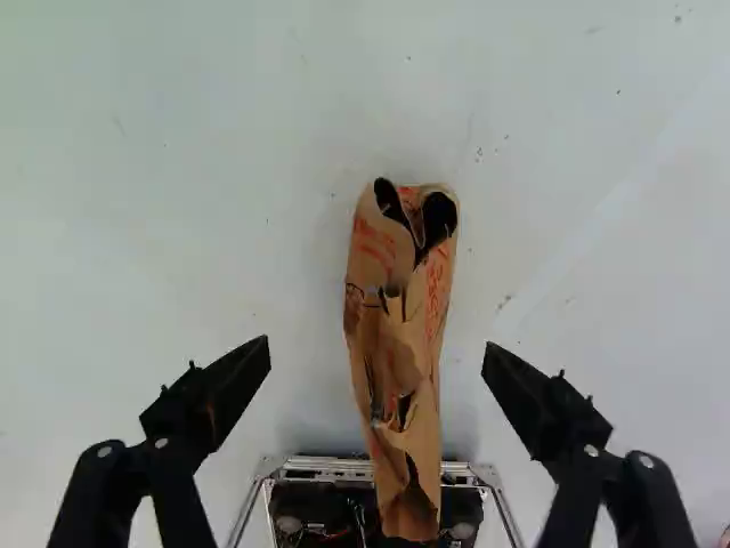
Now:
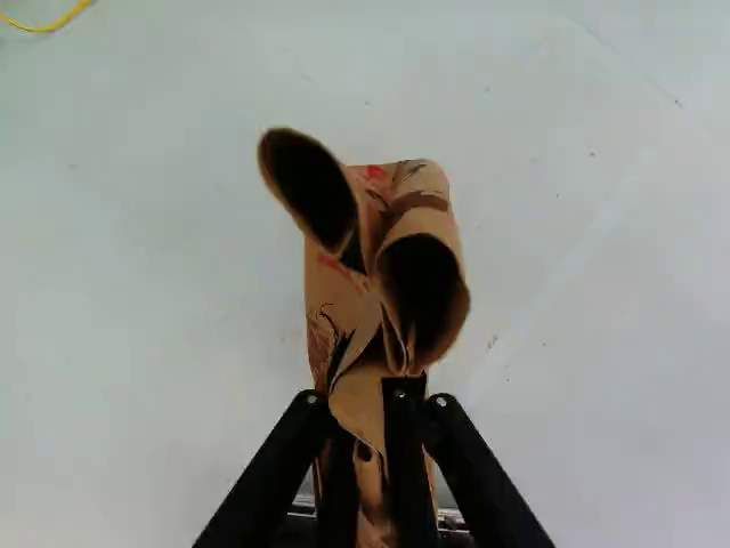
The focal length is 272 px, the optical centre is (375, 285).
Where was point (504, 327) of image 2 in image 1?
[519, 286]
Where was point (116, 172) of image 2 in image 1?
out of view
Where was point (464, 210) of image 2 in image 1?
[475, 127]
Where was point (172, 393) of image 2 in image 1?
[148, 379]
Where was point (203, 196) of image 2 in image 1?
[98, 142]
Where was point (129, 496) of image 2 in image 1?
hidden
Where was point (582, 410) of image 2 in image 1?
[598, 368]
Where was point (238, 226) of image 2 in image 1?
[157, 181]
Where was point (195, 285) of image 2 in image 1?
[129, 265]
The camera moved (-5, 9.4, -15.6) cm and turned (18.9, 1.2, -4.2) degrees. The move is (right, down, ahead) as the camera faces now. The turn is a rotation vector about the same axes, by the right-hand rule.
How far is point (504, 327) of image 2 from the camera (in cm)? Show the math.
Same point in image 1: (519, 286)
Lens distortion: small
With the camera's turn undone = (519, 286) rotated by (-18.9, -1.2, 4.2) degrees = (517, 390)
Shift in y = 390 − 327 = 63 px
Pixels from centre = 390 − 285 = 105 px
Depth = (focal length × move down − pixels from centre × move ahead) / shift = (272 × 9.4 − 105 × (-15.6)) / 63 = (2556.8 − (-1638)) / 63 = 4194.8 / 63 = 66.6 cm
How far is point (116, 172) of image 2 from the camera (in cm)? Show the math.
Same point in image 1: out of view, so can't triangulate
Depth ≈ 64.4 cm
